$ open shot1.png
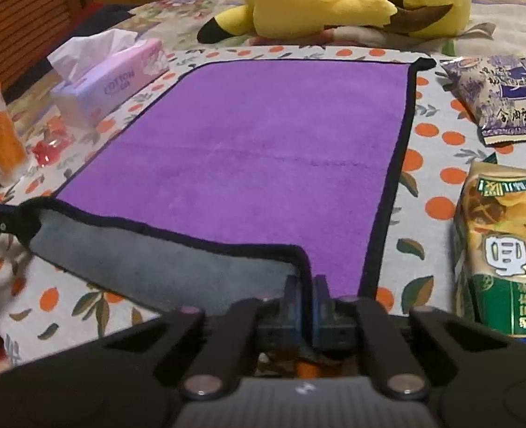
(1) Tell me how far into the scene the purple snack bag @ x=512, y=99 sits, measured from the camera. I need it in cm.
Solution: 22.5
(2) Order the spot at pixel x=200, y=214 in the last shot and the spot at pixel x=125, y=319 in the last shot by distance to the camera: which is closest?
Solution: spot at pixel x=125, y=319 in the last shot
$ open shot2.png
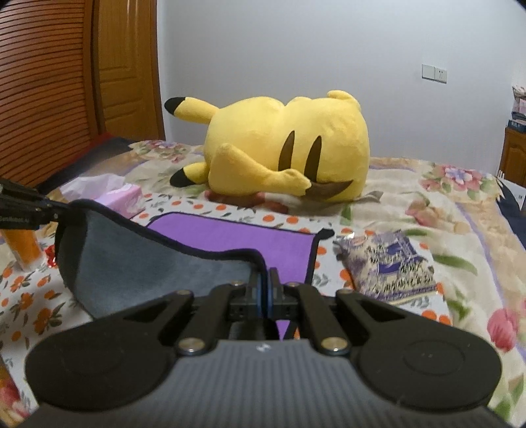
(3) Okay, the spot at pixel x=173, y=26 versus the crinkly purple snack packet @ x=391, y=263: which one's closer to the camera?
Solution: crinkly purple snack packet @ x=391, y=263
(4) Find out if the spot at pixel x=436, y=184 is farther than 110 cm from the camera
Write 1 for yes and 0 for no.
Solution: 0
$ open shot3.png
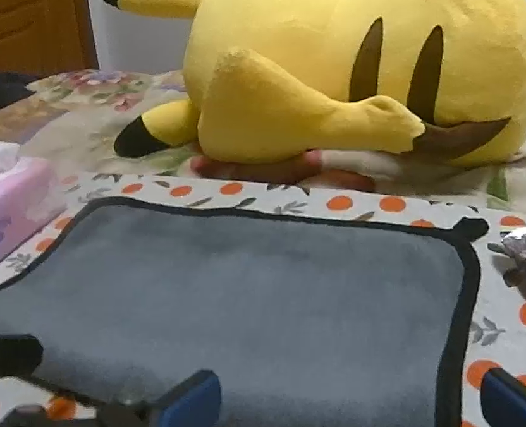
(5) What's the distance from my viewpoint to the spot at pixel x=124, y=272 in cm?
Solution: 30.0
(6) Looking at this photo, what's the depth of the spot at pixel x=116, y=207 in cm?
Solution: 38.2
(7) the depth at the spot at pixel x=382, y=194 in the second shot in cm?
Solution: 52.7
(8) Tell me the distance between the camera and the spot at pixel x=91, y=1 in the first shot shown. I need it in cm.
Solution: 79.3
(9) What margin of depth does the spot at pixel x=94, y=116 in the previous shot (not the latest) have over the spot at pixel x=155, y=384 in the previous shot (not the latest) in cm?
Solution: 71.5
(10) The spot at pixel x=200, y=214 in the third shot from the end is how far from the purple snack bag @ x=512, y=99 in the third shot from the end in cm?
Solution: 27.1
